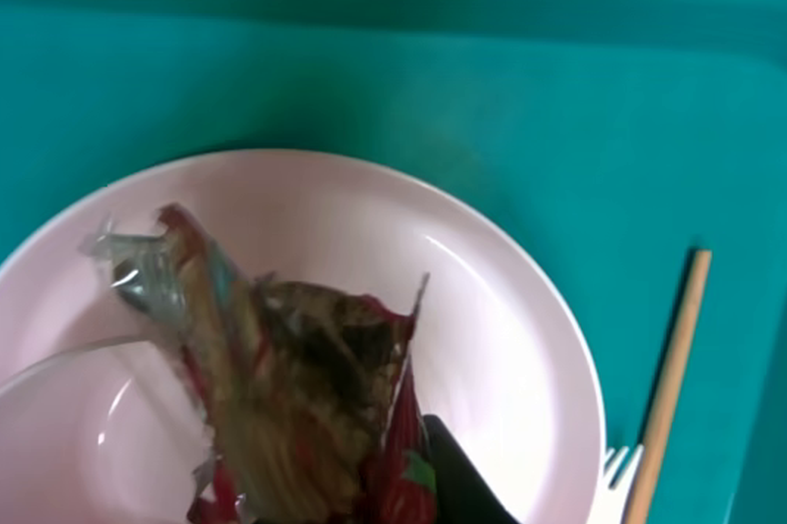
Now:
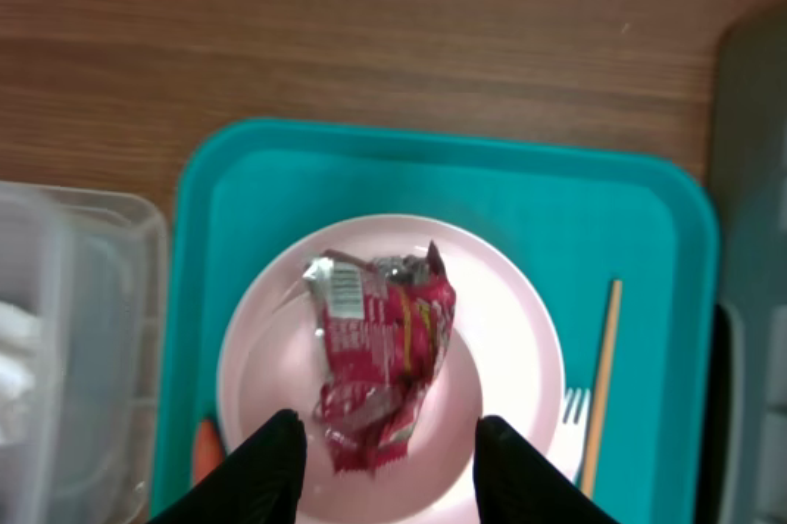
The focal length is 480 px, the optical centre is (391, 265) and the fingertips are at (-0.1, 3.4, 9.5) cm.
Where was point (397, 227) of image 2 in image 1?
[293, 173]
